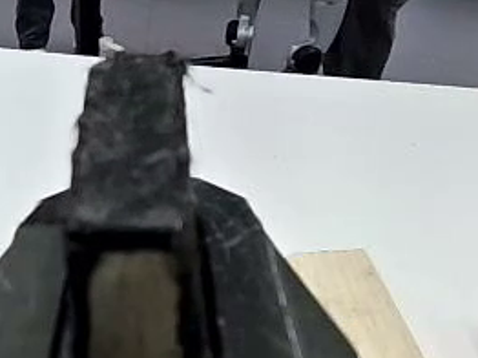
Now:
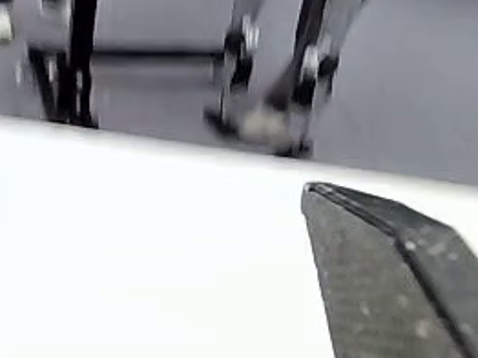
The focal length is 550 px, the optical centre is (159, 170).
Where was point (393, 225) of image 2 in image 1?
on the gripper
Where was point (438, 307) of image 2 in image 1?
on the gripper
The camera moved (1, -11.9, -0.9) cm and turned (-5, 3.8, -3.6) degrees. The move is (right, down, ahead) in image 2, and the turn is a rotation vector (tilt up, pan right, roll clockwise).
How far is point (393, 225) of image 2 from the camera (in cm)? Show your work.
Same point in image 1: it moves with the camera, so can't triangulate
Estimated depth ≈ 7.2 cm
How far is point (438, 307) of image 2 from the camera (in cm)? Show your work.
Same point in image 1: it moves with the camera, so can't triangulate
Estimated depth ≈ 5.9 cm
